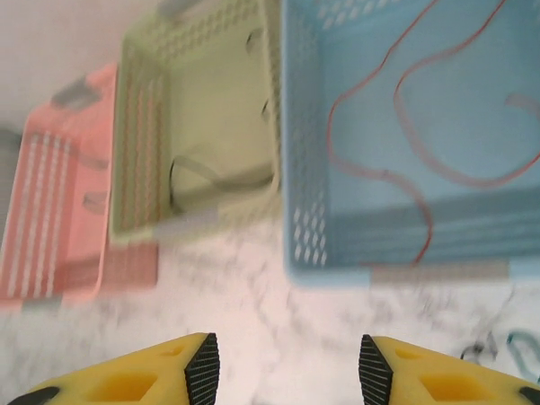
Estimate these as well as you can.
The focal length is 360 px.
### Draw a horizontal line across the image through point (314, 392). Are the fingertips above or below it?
In the image, the fingertips are above point (314, 392).

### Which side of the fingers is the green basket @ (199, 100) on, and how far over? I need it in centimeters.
12.3 cm to the left, more or less.

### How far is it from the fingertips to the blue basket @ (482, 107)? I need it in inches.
That's about 11.7 in.

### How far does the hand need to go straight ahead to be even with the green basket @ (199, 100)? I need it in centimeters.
42.6 cm from the fingertips.

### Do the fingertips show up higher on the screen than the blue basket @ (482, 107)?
No.

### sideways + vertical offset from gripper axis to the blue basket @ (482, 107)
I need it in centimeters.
Move the gripper 16.4 cm to the right and 2.4 cm up.

